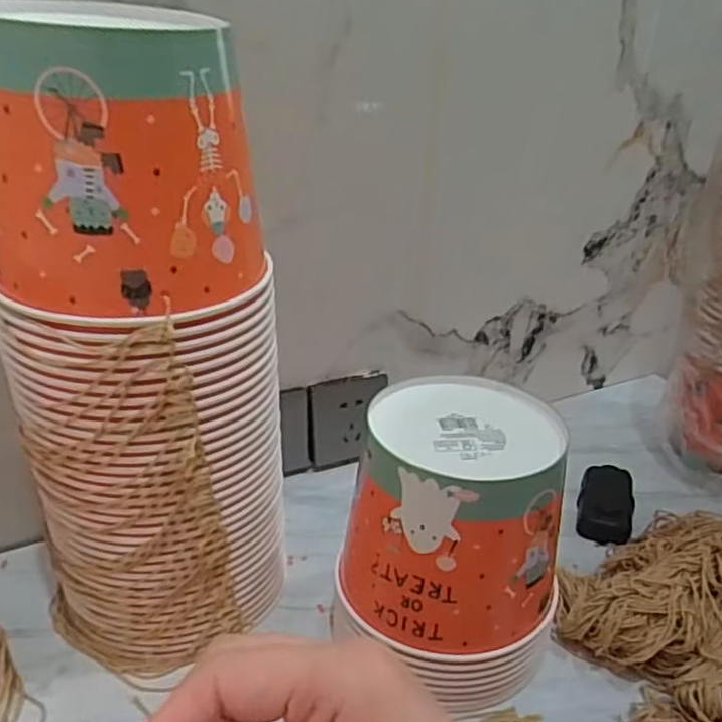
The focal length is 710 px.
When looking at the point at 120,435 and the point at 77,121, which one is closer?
the point at 77,121

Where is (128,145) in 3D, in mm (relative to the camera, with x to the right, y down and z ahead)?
(-109, -100, 364)

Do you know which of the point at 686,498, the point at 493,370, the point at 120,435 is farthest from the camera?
the point at 493,370

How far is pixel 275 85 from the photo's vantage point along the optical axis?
565mm

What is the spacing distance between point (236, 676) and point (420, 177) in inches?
20.21

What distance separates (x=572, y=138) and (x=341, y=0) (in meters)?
0.285

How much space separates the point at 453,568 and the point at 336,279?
0.318 metres

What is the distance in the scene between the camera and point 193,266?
39.7 centimetres

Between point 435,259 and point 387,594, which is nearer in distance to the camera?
point 387,594

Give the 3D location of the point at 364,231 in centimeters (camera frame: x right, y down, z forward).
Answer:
(0.5, -11.2, 64.6)

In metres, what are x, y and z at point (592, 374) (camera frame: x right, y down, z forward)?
(0.299, 0.018, 0.889)

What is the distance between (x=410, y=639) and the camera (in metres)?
0.443

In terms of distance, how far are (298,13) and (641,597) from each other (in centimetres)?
49.7

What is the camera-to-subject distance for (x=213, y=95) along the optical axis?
0.387 metres

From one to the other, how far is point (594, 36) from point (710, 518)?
18.20 inches

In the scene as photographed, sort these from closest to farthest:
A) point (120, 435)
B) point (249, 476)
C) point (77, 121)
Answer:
1. point (77, 121)
2. point (120, 435)
3. point (249, 476)

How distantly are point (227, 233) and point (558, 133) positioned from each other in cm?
44.2

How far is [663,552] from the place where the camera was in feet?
1.774

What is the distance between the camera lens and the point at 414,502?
1.353 feet

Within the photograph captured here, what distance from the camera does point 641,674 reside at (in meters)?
0.487

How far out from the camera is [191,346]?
41.0 centimetres

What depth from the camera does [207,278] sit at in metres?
0.405

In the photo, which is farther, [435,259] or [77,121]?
[435,259]
